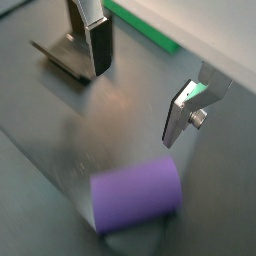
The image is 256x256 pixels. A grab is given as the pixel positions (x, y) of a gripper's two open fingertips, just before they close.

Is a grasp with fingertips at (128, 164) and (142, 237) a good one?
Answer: Yes

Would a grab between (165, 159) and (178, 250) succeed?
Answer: No

